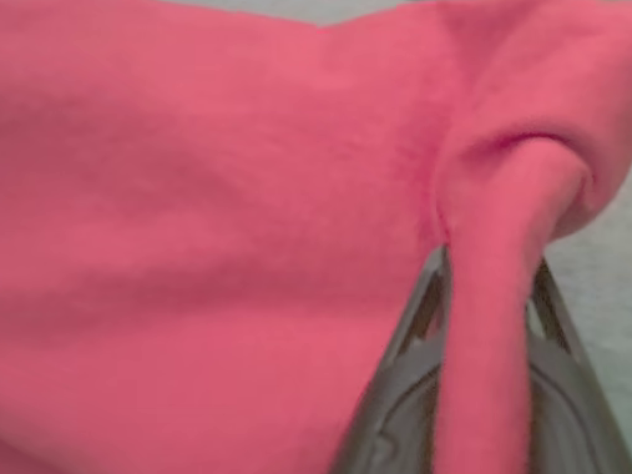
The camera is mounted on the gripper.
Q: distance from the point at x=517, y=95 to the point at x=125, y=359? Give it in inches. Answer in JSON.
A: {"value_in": 3.2}
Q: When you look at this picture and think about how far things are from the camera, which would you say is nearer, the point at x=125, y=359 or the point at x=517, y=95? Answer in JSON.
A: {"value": "point at x=517, y=95"}
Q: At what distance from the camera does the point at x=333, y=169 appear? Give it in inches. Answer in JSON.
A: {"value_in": 4.8}
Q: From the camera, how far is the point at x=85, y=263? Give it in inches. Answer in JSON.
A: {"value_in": 5.0}
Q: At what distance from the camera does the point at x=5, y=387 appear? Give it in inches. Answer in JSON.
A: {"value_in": 4.6}
